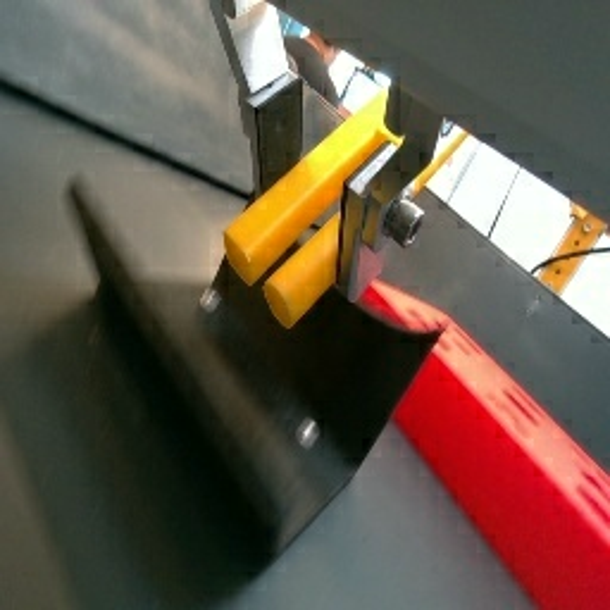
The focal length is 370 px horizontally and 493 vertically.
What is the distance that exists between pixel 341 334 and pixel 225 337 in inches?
2.40

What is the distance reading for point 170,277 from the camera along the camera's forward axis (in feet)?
0.72

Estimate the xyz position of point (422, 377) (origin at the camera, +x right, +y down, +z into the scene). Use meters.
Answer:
(0.089, 0.039, 0.266)

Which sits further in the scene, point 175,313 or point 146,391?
point 175,313

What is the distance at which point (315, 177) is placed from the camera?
0.464 ft

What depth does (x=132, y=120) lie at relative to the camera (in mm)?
334

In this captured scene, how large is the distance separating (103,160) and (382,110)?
0.22 metres

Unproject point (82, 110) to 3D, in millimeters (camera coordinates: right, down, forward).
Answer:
(-172, -116, 293)

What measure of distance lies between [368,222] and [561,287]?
580 millimetres

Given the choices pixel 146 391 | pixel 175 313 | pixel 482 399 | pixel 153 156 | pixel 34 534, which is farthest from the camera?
pixel 153 156

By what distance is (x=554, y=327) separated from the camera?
511mm

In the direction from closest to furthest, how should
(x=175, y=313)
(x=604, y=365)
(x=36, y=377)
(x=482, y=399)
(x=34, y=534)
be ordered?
1. (x=34, y=534)
2. (x=36, y=377)
3. (x=175, y=313)
4. (x=482, y=399)
5. (x=604, y=365)

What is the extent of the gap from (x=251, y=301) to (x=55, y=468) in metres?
0.12

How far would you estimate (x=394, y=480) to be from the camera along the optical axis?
218 mm

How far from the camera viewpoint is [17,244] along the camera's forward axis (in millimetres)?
158

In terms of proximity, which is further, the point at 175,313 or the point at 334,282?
the point at 175,313

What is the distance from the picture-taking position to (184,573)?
0.350ft

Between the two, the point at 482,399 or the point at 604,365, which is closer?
the point at 482,399

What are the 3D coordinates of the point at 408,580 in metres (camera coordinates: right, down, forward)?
(0.049, 0.092, 0.164)

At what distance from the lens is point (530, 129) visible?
61 mm

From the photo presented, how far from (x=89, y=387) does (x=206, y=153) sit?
0.32m

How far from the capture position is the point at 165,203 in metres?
0.29

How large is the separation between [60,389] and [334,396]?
0.12 meters
